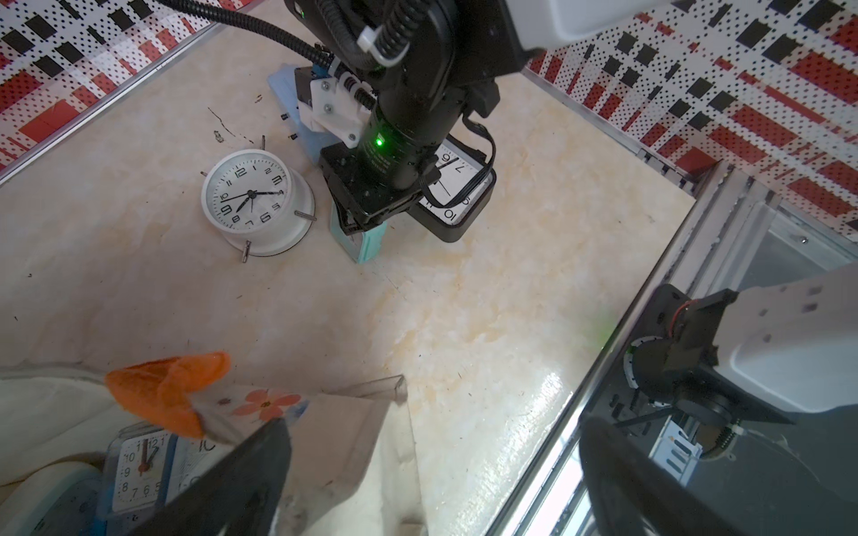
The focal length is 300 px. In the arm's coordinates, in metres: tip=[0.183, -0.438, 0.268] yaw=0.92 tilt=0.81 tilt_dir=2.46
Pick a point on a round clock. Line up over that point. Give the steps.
Round clock: at (254, 198)
Where the gripper would land: (428, 394)
Offset right in the image ≈ -0.203 m
Offset up in the image ≈ 0.204 m
Image right, in the arm's axes = (cos(yaw), sin(yaw)) = (cos(0.92), sin(0.92)) = (0.606, 0.796)
Image up, in the arm's axes = (-sin(yaw), cos(yaw)) = (-0.796, 0.606)
Move = offset right · image right + offset up · image up = -0.203 · (0.606, 0.796) + 0.204 · (-0.796, 0.606) = (-0.285, -0.038) m
Target = tip + move = (0.183, -0.438) + (-0.285, -0.038) = (-0.102, -0.476) m
Distance to move = √((-0.285)² + (-0.038)²) = 0.288 m
Lined up to begin with (within 0.02 m)? 0.288 ≥ 0.02, so no
